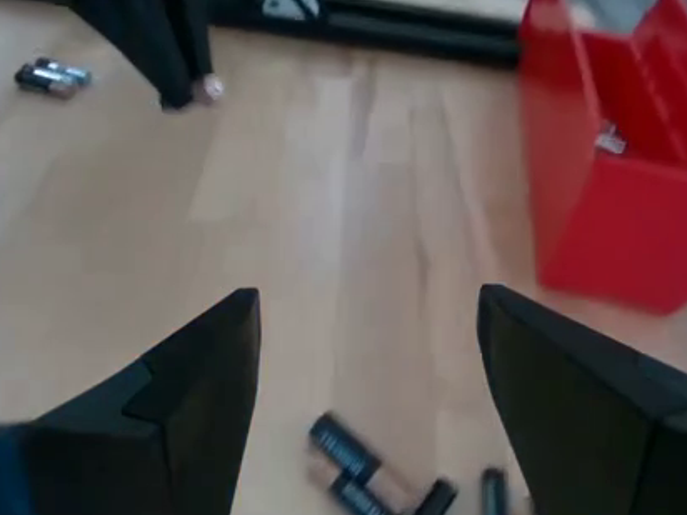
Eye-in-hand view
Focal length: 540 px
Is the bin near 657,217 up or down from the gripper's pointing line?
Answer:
down
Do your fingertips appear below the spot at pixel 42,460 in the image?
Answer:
no
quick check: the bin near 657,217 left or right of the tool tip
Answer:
right
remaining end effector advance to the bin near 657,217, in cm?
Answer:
15.3
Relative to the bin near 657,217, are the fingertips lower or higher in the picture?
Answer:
lower
